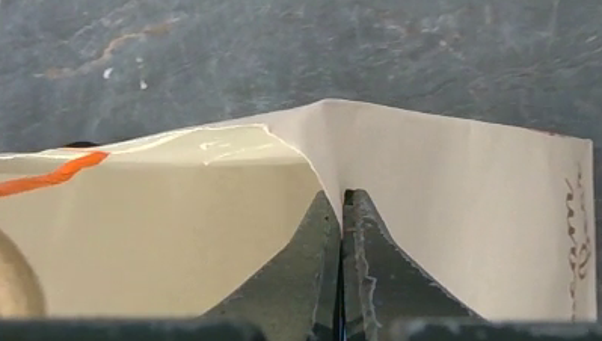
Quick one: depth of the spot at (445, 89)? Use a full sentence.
Relative to the camera, the spot at (445, 89) sits at a depth of 16 in.
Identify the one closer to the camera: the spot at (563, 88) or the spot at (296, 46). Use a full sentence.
In the comparison between the spot at (563, 88) and the spot at (296, 46), the closer to the camera is the spot at (563, 88).
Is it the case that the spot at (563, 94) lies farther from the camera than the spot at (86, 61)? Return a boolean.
False
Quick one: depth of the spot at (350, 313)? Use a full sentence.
From where the picture was taken, the spot at (350, 313) is about 3 in away.
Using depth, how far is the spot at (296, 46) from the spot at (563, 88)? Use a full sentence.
The direct distance between the spot at (296, 46) and the spot at (563, 88) works out to 8 in.
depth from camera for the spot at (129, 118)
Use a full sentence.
In this image, the depth of the spot at (129, 118) is roughly 22 in.
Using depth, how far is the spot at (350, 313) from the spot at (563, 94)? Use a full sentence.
Measured in 3D, the distance from the spot at (350, 313) to the spot at (563, 94) is 13 in.
